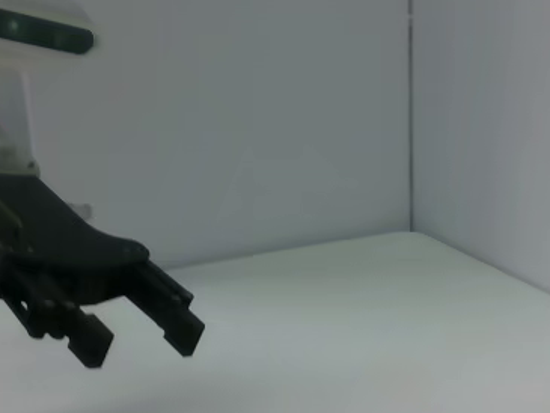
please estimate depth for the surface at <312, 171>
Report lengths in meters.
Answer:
0.957
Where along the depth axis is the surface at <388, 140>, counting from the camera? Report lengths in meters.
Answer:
0.978
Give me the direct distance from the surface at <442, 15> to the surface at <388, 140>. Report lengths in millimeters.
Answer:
152
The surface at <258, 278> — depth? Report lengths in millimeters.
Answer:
884
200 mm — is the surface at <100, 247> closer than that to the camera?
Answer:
No.
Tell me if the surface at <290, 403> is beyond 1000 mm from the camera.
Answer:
No.
